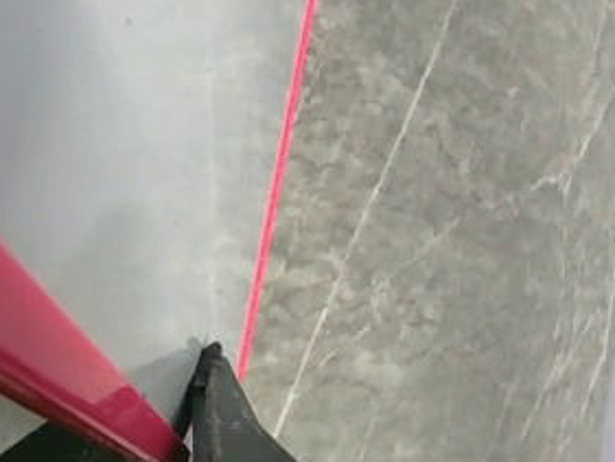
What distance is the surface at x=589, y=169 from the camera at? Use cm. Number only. 68.7
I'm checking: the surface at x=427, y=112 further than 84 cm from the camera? no
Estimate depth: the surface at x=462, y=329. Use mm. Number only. 525
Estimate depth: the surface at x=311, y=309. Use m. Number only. 0.394
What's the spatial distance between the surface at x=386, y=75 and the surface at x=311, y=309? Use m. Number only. 0.124
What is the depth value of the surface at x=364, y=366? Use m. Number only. 0.436
